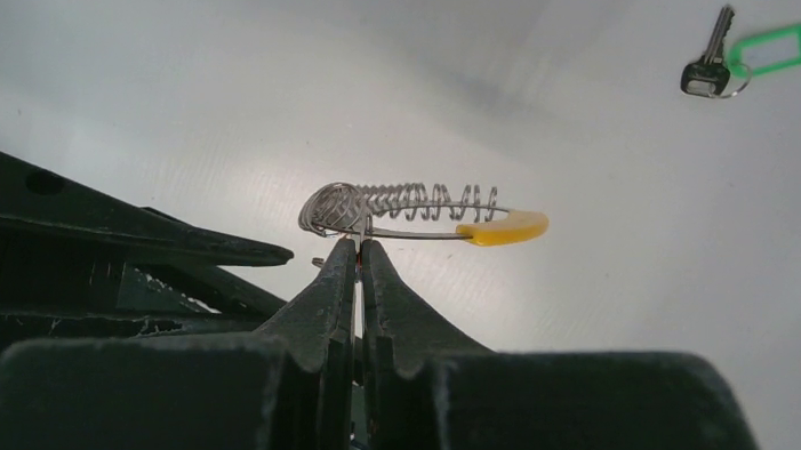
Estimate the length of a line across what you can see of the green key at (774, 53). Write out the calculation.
Physical size ~ 2.2 cm
Edge pixels: (769, 32), (779, 69)
Size in pixels = sqrt((779 - 769)**2 + (69 - 32)**2) = 38 px
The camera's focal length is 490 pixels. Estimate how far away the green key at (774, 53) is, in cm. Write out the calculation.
Depth = focal length * physical size / size in pixels = 490 * 2.2 / 38 = 28.4 cm
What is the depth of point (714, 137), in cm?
30.7
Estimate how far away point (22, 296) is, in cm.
15.9
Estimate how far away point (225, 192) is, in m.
0.400
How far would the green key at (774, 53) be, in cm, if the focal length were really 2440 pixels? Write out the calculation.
Depth = focal length * physical size / size in pixels = 2440 * 2.2 / 38 = 141.3 cm
